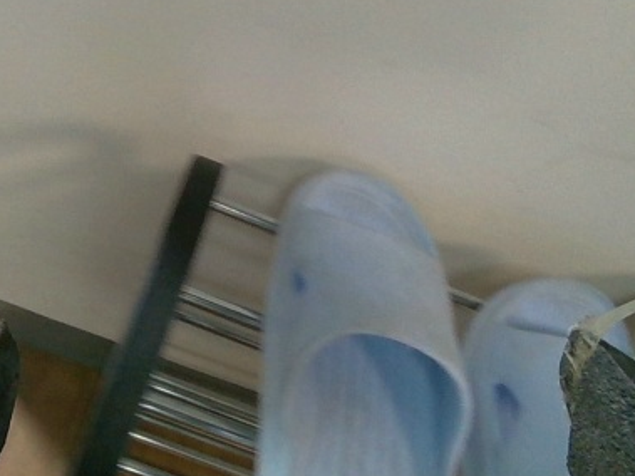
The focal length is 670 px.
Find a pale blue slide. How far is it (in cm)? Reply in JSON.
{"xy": [364, 409], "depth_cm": 31.0}
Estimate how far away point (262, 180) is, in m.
0.417
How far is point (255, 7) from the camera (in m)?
0.322
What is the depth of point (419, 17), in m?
0.305
